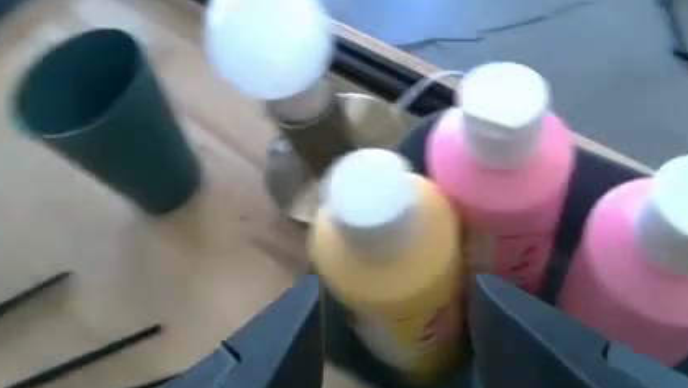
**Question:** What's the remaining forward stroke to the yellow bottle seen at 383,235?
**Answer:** Around 44 mm forward.

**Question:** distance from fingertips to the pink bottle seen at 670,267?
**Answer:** Looks like 84 mm.

